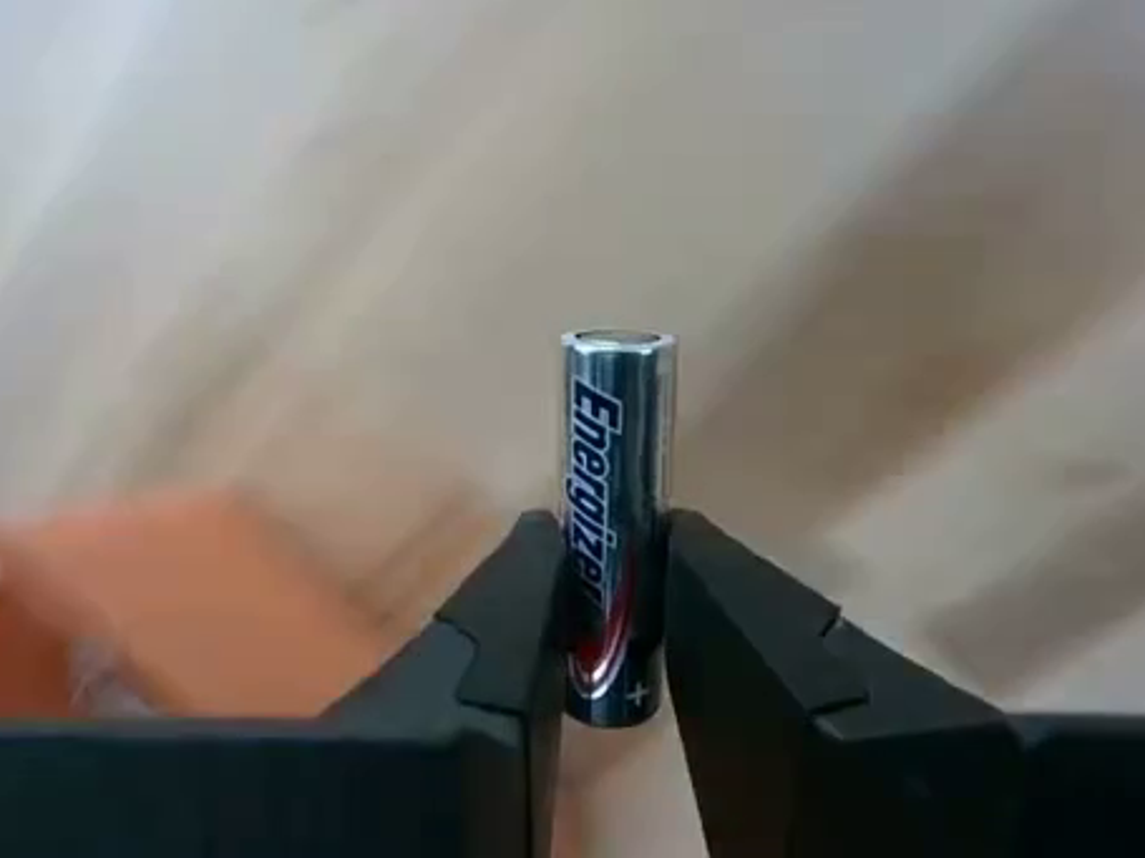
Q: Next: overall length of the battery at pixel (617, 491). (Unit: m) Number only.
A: 0.046
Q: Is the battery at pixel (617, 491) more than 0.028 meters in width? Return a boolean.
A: False
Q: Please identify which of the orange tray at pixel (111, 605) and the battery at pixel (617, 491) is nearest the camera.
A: battery
